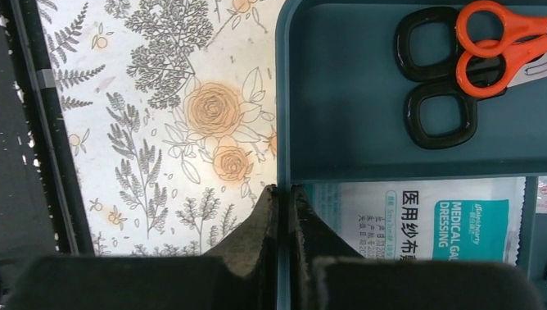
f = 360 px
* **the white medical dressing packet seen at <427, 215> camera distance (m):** 0.164
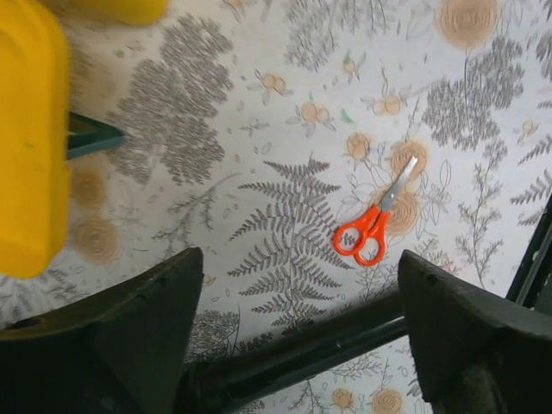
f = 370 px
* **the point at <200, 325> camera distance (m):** 0.318
